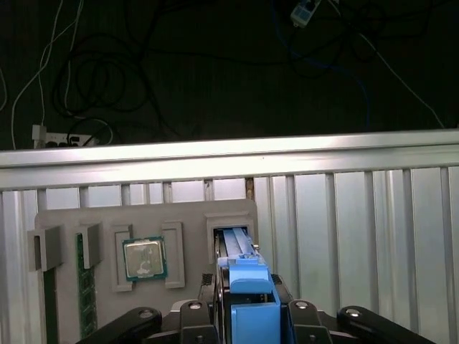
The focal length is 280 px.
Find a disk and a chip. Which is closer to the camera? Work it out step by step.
Disk: pixel (250, 283), depth ≈ 12.3 cm
Chip: pixel (144, 259), depth ≈ 25.0 cm
Comparison: 12.3 < 25.0
Closer to the camera: disk
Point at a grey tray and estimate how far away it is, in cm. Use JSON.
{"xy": [194, 218], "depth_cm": 26.4}
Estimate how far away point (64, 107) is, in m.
1.082
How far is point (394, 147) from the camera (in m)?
0.281
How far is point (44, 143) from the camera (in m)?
1.054
